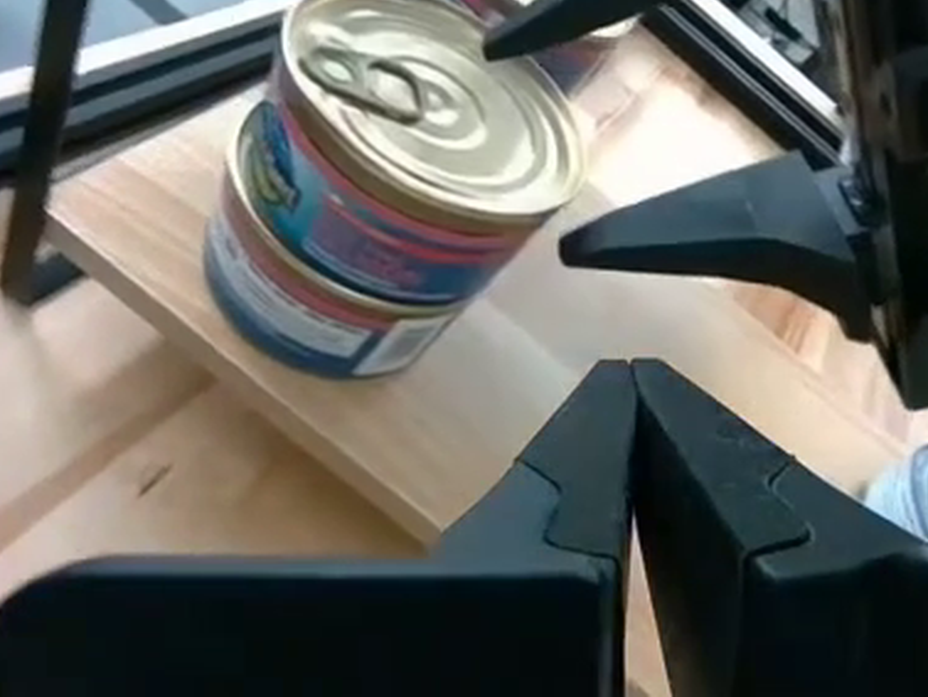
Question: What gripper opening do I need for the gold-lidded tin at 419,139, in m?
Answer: 0.075

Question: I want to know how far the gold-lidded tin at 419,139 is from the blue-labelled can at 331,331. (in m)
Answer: 0.061

